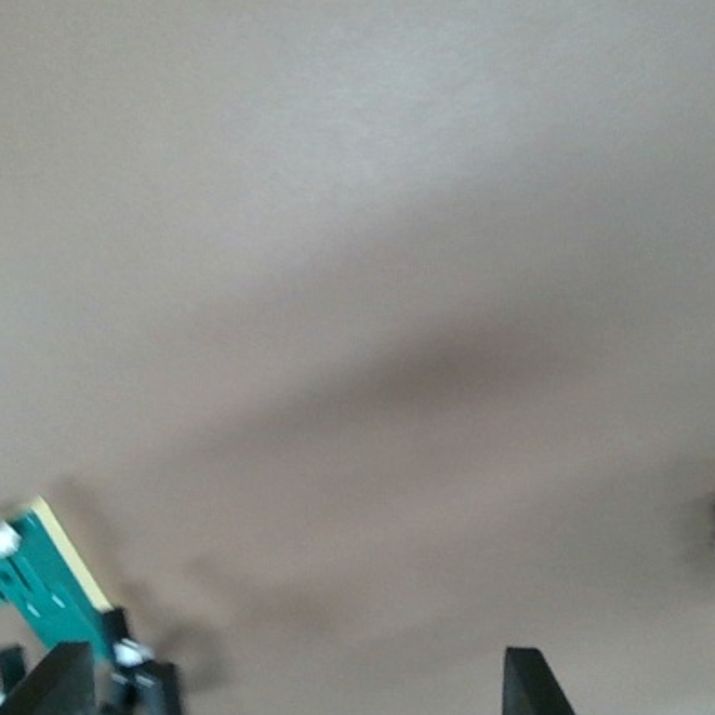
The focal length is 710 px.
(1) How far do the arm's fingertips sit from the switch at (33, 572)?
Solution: 0.360 m
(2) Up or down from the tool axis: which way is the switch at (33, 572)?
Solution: down
